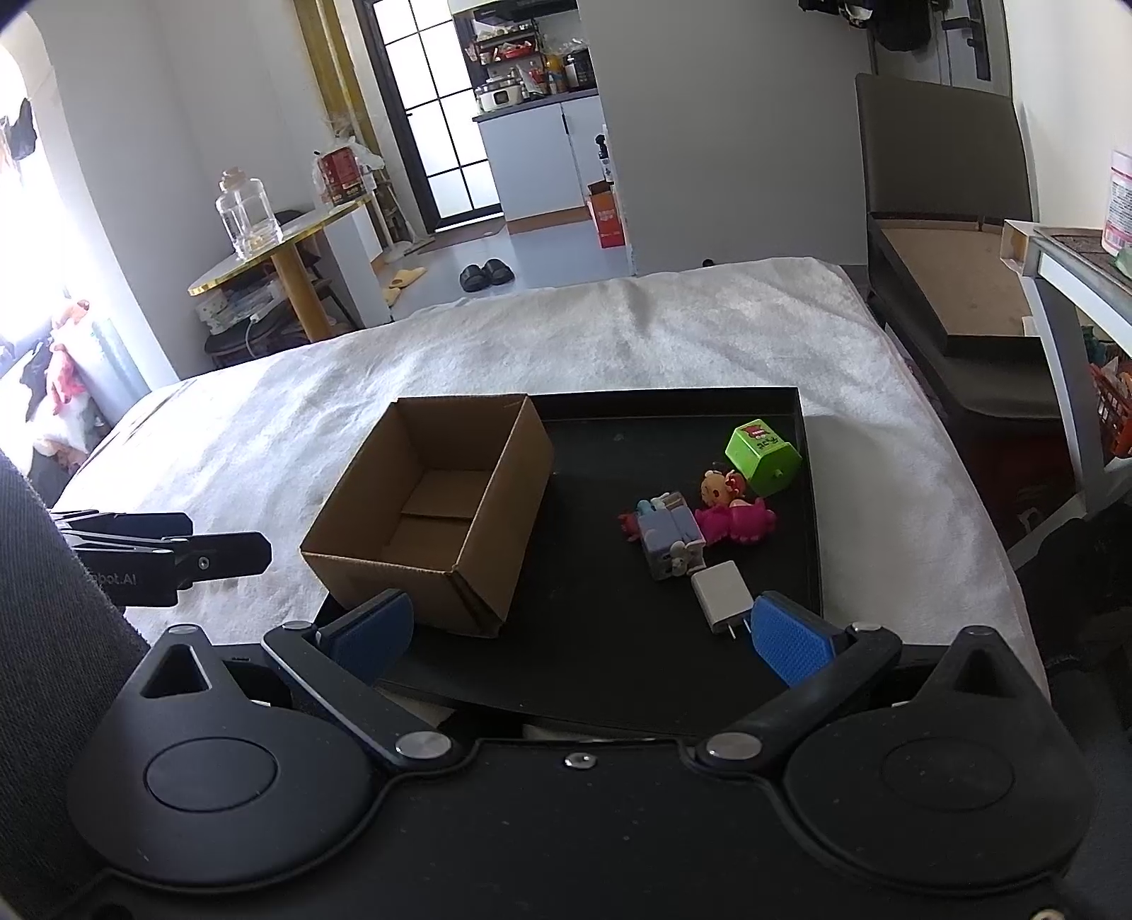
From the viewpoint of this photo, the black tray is 15 inches away.
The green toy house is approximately 2 inches in width.
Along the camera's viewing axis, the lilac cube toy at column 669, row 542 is 15 inches out.
